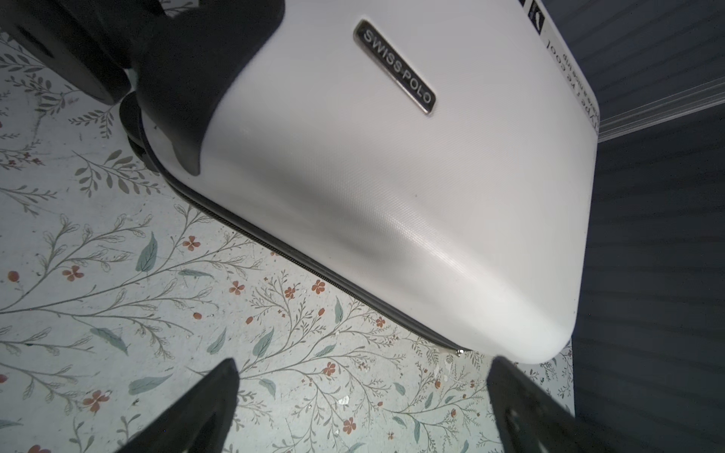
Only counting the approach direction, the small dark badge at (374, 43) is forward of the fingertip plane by 0.094 m.
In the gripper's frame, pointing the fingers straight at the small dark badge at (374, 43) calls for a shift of 0.008 m right and 0.108 m up.
